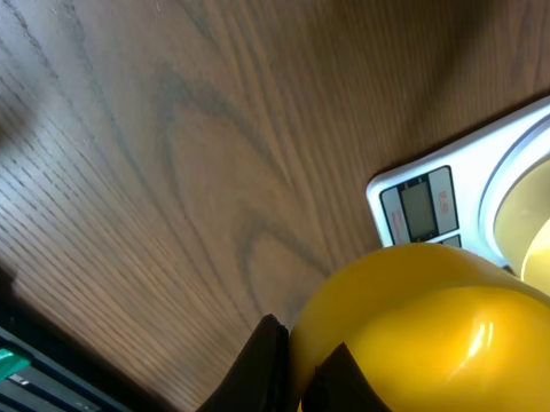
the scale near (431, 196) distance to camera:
0.273 m
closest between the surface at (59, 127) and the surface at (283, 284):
The surface at (59, 127)
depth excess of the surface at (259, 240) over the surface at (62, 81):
0.083 m
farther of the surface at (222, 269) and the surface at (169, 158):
The surface at (222, 269)
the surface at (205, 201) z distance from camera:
0.255 m
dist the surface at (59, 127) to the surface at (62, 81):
0.026 m
